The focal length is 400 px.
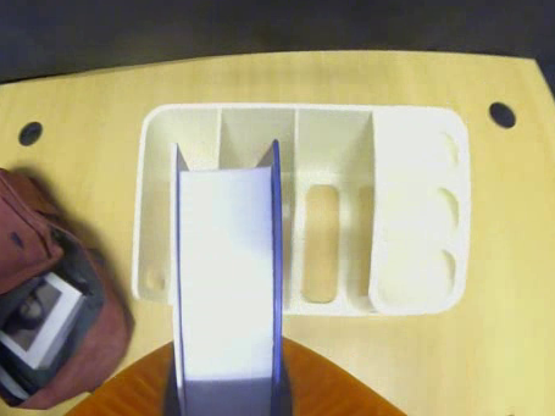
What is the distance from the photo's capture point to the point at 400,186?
39.3cm

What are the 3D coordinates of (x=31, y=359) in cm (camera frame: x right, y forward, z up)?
(-34.7, 45.6, -26.3)

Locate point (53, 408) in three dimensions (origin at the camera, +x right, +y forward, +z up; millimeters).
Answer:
(-332, 471, -370)

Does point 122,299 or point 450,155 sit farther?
point 122,299

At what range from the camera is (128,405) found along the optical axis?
9.6 centimetres

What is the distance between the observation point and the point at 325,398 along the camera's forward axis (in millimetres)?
104

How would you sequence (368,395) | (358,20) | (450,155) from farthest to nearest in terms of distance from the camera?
1. (358,20)
2. (450,155)
3. (368,395)

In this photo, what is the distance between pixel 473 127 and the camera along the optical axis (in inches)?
23.12

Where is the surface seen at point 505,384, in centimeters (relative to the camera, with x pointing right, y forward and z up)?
(35.7, 46.5, -30.4)

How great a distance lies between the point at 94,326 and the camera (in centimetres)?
46.5

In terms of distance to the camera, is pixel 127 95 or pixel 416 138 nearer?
pixel 416 138

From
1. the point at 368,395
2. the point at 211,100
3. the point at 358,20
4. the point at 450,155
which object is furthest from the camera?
the point at 211,100

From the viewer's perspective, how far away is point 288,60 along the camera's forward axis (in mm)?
649

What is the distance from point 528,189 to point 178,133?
548 millimetres

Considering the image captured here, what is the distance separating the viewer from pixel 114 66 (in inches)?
24.82

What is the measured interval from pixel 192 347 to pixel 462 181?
0.347 m

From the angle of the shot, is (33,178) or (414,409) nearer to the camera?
(414,409)

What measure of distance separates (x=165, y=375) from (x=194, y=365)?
0.036ft

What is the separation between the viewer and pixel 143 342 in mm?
501

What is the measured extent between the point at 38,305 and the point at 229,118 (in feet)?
1.334

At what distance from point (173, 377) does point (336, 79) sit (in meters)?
0.615

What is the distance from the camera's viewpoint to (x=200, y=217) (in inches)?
5.02

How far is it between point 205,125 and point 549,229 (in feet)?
1.835
